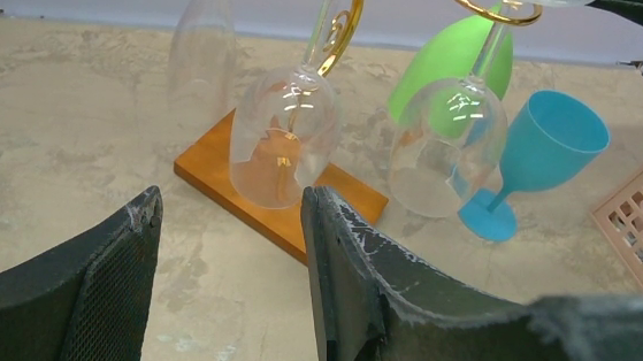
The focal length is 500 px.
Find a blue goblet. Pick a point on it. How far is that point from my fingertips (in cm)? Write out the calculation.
Where the fingertips would meet: at (243, 196), depth ≈ 14.8 cm
Blue goblet: at (537, 168), depth ≈ 47.8 cm
Ahead = object depth - fingertip depth = 47.8 - 14.8 = 33.0 cm
Right of the fingertips ≈ 26.9 cm
Down from the fingertips ≈ 2.9 cm
Distance = √(ahead² + right² + down²) = √(33.0² + 26.9² + 2.9²) = 42.7 cm
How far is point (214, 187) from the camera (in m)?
0.522
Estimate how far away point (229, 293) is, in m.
0.464
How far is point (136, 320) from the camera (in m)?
0.110
